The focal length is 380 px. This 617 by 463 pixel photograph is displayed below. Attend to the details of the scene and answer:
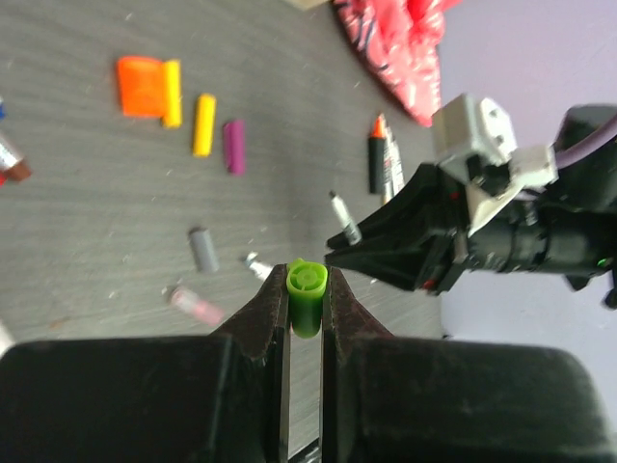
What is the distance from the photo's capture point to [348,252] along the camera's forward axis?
0.306 metres

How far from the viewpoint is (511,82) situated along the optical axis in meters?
0.700

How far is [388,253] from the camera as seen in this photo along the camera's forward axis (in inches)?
10.94

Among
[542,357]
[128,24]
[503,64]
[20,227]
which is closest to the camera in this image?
[542,357]

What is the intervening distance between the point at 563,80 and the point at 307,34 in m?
0.529

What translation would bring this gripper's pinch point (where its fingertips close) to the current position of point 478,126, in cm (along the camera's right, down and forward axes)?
(8.9, -7.1, 4.3)

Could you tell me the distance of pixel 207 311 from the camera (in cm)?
26.7

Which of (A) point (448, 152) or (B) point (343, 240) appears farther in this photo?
(B) point (343, 240)

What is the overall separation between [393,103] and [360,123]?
0.383 feet

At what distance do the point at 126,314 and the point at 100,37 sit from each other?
0.536 feet

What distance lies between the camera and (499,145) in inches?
7.77

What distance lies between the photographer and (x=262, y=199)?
32.5 centimetres

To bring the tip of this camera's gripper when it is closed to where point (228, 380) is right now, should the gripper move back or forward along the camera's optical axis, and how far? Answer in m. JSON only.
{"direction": "back", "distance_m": 0.106}

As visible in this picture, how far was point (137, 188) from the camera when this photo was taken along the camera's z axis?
233 mm

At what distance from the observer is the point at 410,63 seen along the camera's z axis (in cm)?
53.3

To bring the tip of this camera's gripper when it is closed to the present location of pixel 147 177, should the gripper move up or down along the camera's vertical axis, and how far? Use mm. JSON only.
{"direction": "up", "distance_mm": 52}

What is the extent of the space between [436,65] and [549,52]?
25.3 centimetres

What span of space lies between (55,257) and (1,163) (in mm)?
51

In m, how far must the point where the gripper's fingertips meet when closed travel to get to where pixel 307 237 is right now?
0.227

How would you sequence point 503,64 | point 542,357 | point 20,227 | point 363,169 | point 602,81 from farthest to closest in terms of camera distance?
point 503,64
point 602,81
point 363,169
point 20,227
point 542,357

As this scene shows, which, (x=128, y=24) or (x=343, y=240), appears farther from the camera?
(x=343, y=240)

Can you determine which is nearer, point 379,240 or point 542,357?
point 542,357

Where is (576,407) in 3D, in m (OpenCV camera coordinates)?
(0.022, 0.015, 0.031)

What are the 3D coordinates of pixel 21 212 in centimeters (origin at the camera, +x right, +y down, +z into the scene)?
(-14.2, -1.0, 18.4)

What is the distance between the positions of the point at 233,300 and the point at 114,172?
0.129 metres

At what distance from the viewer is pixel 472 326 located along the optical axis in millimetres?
757

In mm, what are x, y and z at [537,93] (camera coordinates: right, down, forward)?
(414, -253, 677)
